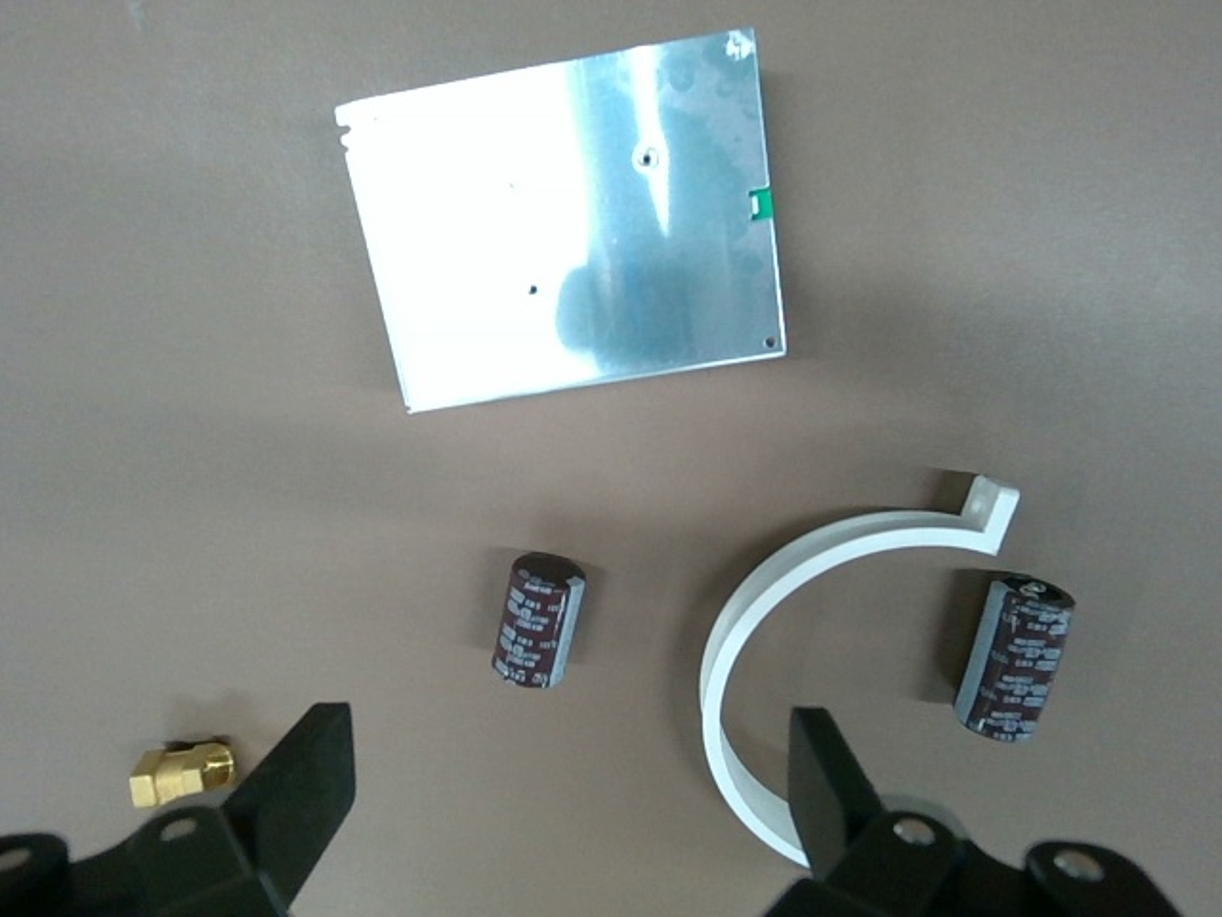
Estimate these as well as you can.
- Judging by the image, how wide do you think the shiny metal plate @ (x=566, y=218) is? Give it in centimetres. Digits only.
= 12.9
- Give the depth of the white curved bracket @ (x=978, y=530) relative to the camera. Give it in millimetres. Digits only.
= 274
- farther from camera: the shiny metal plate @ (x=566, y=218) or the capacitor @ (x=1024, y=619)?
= capacitor
